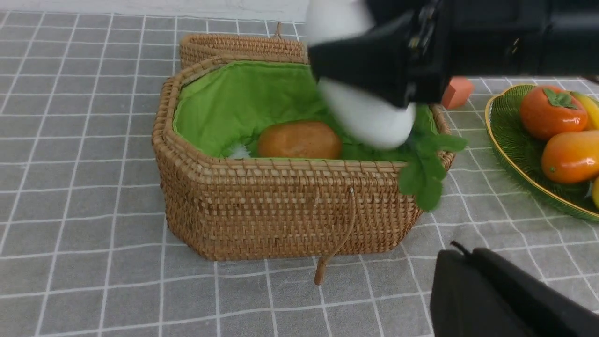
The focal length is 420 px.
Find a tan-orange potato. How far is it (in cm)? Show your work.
Position in the image: (299, 139)
Edge pixels: (260, 137), (340, 140)
Size in pixels = sqrt((340 - 260)**2 + (140 - 137)**2) = 80 px
Real size ~ 8.6 cm
Distance = focal length * real size / size in pixels = 420 * 8.6 / 80 = 45.1 cm
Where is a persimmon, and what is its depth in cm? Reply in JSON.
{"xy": [552, 111], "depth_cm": 56.6}
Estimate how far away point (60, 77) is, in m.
0.57
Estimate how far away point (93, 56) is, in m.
0.61
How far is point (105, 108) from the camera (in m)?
0.54
